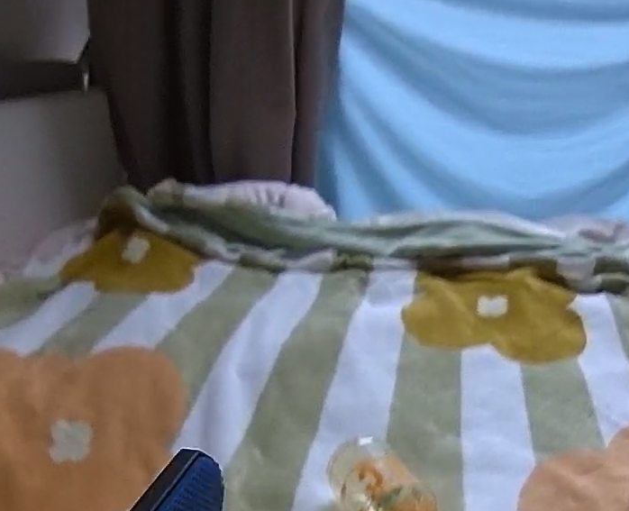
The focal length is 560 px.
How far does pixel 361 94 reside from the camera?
126.9cm

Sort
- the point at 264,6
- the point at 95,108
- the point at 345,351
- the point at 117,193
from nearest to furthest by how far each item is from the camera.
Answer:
1. the point at 345,351
2. the point at 117,193
3. the point at 264,6
4. the point at 95,108

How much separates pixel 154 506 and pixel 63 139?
1.084 m

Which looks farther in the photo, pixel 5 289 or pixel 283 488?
pixel 5 289

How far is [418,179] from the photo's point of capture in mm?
1298

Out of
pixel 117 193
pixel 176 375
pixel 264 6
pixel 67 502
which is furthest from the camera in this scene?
pixel 264 6

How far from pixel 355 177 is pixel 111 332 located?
32.86 inches

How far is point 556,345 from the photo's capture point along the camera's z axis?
62.2 centimetres

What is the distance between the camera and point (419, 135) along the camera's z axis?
1.269m

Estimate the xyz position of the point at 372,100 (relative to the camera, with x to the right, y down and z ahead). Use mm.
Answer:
(124, -363, 1268)

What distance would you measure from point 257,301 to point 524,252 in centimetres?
39.9

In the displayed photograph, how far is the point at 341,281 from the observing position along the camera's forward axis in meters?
0.816

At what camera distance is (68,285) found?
28.89 inches

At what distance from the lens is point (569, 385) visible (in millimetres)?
549

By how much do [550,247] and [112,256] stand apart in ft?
2.199

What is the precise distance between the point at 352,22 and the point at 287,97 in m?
0.279

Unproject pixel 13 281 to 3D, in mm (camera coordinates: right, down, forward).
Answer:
(-413, 25, 676)

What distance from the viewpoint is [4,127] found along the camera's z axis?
878 mm

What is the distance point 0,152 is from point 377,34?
2.766 ft

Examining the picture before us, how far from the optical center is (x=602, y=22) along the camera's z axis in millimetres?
1093

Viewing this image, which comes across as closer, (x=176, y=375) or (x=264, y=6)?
(x=176, y=375)

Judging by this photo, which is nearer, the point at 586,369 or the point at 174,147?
the point at 586,369

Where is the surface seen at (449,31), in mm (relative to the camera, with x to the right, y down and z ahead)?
(284, -519, 1183)
